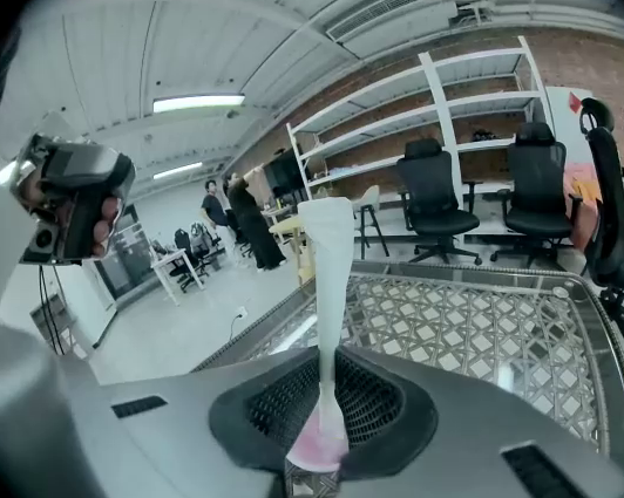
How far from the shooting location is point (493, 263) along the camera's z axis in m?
1.041

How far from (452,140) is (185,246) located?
167.57 inches

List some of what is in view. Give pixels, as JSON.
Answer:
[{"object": "cup", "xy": [317, 443]}, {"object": "straw", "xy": [327, 281]}]

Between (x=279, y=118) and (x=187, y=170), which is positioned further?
(x=187, y=170)

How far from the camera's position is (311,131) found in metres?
2.597

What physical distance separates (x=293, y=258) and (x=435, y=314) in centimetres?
256.9

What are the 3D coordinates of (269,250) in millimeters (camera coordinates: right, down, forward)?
(-625, 14, 2574)

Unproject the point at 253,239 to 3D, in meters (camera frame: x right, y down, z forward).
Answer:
(-0.828, -0.138, 2.502)

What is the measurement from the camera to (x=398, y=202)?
2.342 meters

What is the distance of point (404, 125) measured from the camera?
5.765ft

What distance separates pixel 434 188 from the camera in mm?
1330

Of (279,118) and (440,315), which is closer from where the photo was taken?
(440,315)

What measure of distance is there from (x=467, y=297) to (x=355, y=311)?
0.208 metres

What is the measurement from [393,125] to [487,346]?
227.2cm

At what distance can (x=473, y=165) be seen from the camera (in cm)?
149.7

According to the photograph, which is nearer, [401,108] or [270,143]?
[401,108]

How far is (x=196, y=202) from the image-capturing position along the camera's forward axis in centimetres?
517.9

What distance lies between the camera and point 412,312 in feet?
0.864
